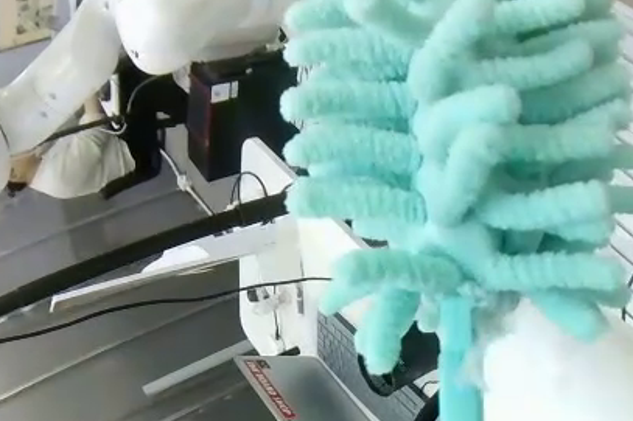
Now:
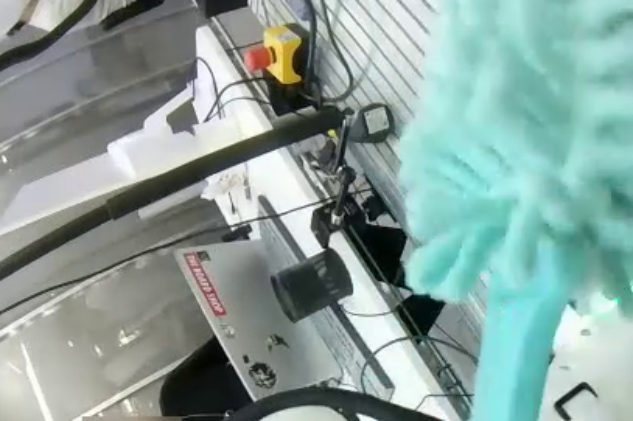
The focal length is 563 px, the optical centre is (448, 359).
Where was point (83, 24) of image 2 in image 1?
[82, 191]
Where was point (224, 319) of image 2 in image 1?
[294, 420]
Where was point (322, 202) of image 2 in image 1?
hidden
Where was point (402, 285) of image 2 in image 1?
hidden
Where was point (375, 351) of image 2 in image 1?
hidden
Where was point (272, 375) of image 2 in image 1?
out of view
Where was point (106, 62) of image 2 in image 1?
[97, 243]
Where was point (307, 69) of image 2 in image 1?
hidden
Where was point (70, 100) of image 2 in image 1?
hidden
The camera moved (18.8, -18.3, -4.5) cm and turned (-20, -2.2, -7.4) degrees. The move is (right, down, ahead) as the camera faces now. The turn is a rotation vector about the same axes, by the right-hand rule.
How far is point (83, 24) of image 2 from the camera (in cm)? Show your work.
Match in image 1: (82, 191)
Lens distortion: too large to triangulate
Depth ≈ 191.4 cm
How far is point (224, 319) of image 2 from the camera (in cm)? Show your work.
Match in image 1: (294, 420)
Lens distortion: too large to triangulate
Depth ≈ 97.2 cm
